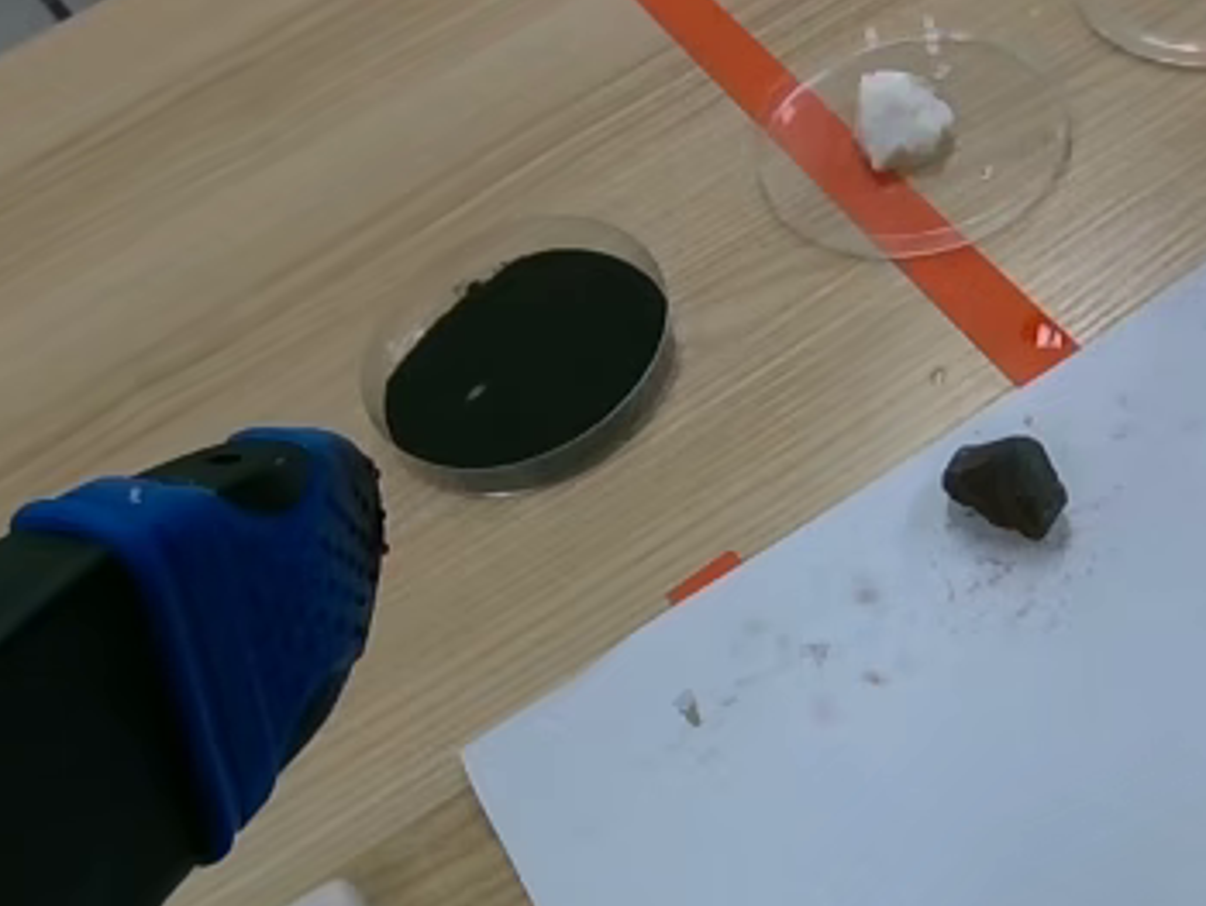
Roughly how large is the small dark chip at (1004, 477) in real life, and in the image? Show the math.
Physical span: about 2.8 cm
Edge pixels: (954, 452), (1062, 506)
Apparent span = sqrt((1062 - 954)^2 + (506 - 452)^2) = 121 px
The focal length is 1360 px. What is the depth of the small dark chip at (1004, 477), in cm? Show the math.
Distance from the camera = focal length * physical span / apparent span = 1360 * 2.8 / 121 = 31.5 cm
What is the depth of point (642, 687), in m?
0.317
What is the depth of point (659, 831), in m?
0.296
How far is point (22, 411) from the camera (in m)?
0.411
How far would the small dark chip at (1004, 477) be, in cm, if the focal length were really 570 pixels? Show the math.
Distance from the camera = focal length * physical span / apparent span = 570 * 2.8 / 121 = 13.2 cm
